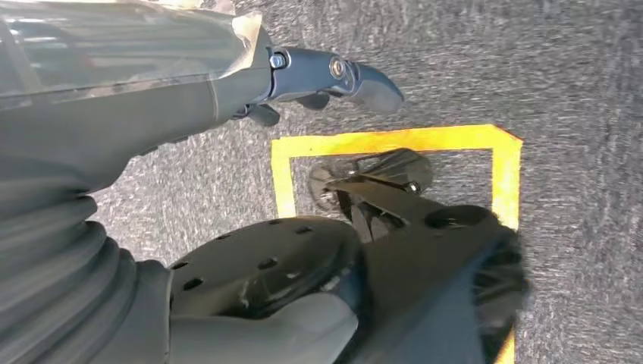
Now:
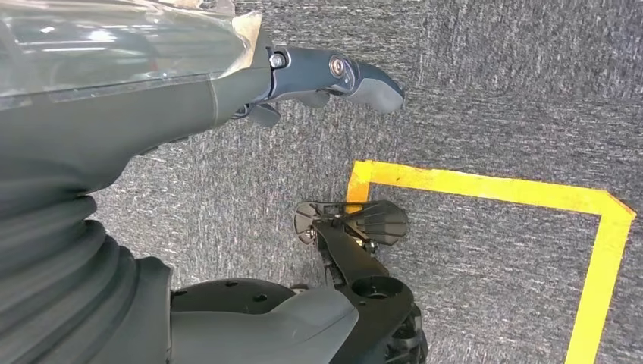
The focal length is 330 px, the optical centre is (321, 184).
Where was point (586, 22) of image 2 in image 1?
out of view
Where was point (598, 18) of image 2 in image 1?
out of view
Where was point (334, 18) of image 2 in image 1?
out of view
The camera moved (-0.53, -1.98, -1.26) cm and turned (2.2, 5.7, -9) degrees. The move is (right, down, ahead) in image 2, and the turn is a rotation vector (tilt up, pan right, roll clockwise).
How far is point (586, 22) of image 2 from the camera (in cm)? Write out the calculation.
In image 1: out of view, so can't triangulate
Estimated depth ~ 41.7 cm
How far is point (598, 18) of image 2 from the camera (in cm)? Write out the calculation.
In image 1: out of view, so can't triangulate
Estimated depth ~ 41.4 cm
